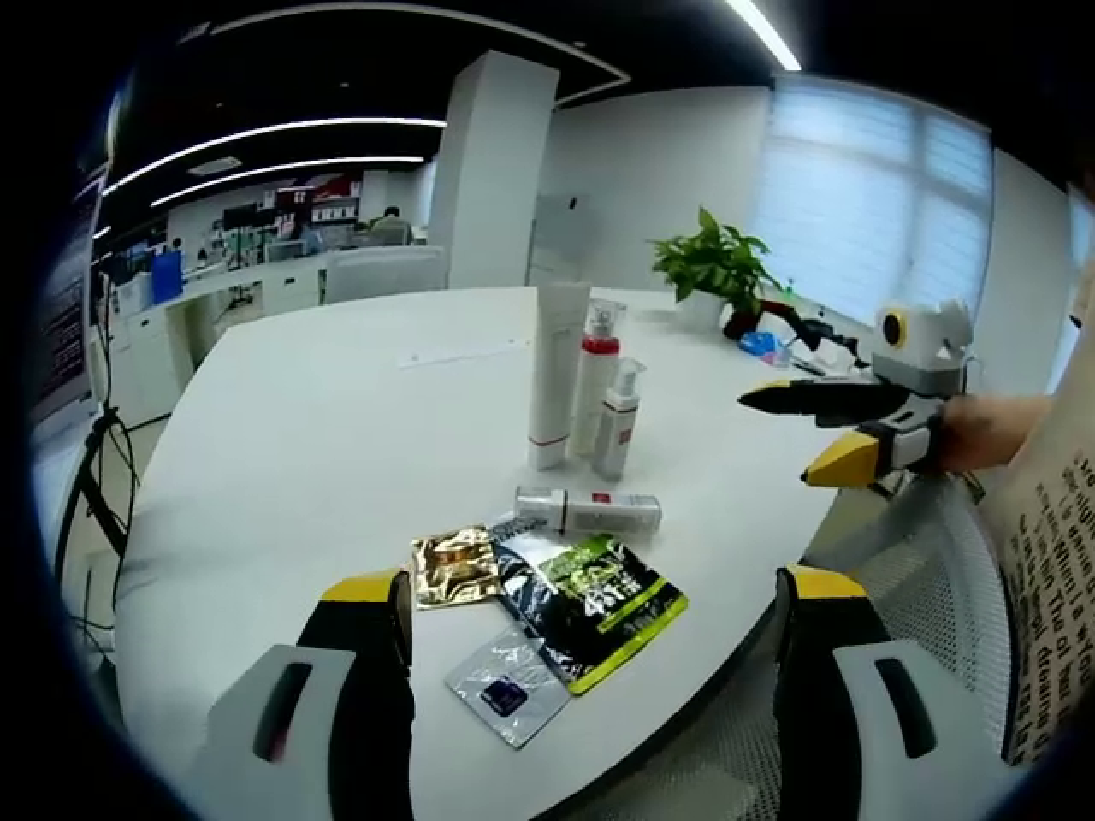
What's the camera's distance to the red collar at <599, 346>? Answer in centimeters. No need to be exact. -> 34 centimeters
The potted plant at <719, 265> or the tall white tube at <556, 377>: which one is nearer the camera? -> the tall white tube
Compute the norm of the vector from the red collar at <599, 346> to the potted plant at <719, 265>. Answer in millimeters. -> 758 millimeters
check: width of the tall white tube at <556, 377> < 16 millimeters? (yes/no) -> no
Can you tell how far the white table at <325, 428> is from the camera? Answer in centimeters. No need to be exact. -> 36 centimeters
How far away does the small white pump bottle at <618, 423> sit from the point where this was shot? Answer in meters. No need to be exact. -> 0.33 meters
